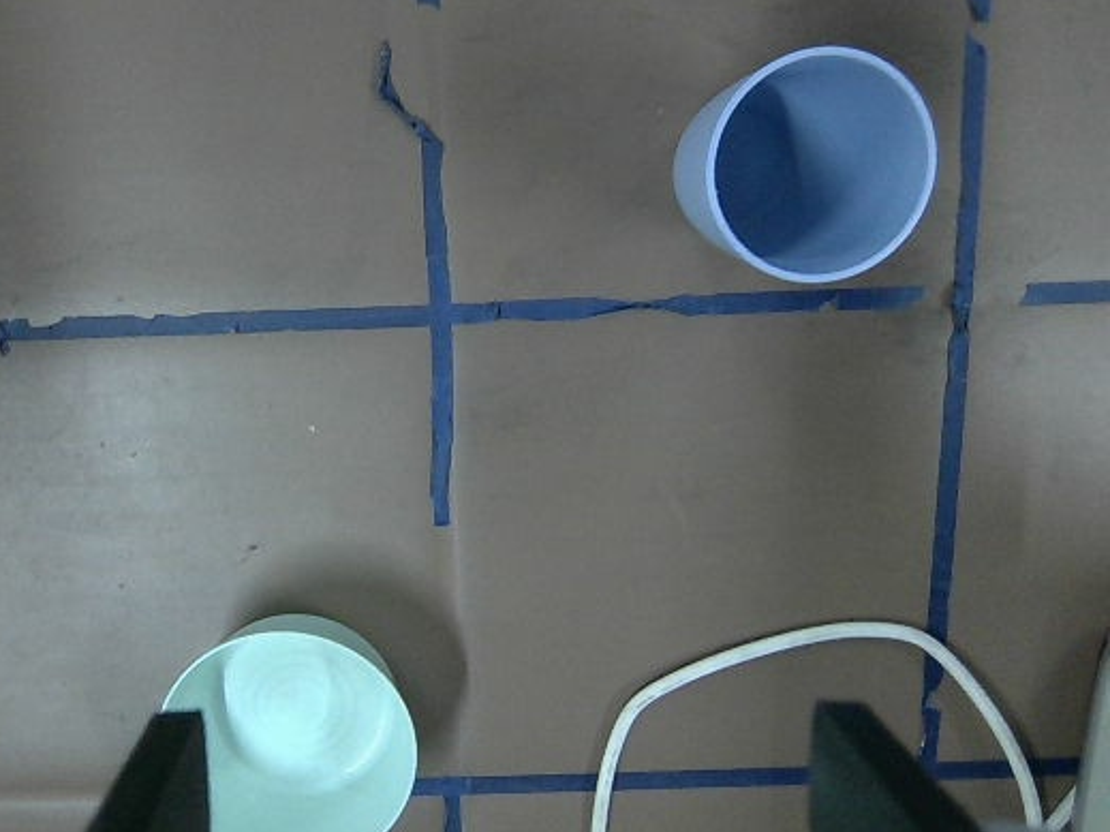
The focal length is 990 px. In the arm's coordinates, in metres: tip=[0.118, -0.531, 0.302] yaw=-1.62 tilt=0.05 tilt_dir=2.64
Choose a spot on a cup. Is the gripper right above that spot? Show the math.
Cup: pixel (803, 167)
Spot straight below the gripper: (471, 406)
Gap right in the picture ≈ 0.145 m
Gap up in the picture ≈ 0.105 m
Picture right, in the arm's axes = (cos(yaw), sin(yaw)) = (cos(-1.62), sin(-1.62)) = (-0.049, -0.999)
Picture up, in the arm's axes = (-sin(yaw), cos(yaw)) = (0.999, -0.049)
Move = gap right × picture right + gap up × picture up = 0.145 × (-0.049, -0.999) + 0.105 × (0.999, -0.049) = (0.098, -0.150) m
Goal = tip + move = (0.118, -0.531) + (0.098, -0.150) = (0.216, -0.681) m
Length of the move = √(0.098² + (-0.150)²) = 0.179 m
Lined up (within 0.02 m)? 0.179 ≥ 0.02, so no
